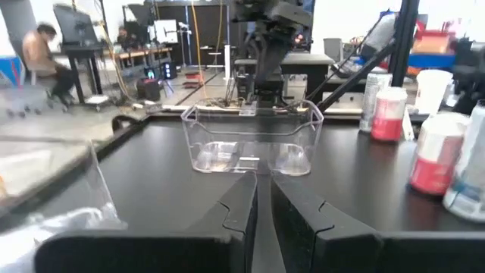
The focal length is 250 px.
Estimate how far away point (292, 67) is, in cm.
126.5
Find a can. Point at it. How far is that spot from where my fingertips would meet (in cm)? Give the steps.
Where the fingertips would meet: pixel (267, 181), depth ≈ 11.0 cm
Can: pixel (386, 130), depth ≈ 60.4 cm
Ahead = object depth - fingertip depth = 60.4 - 11.0 = 49.4 cm
Right of the fingertips ≈ 34.2 cm
Down from the fingertips ≈ -4.1 cm
Straight-line distance = √(ahead² + right² + down²) = √(49.4² + 34.2² + (-4.1)²) = 60.2 cm
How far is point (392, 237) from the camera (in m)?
0.036
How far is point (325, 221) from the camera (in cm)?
6.1
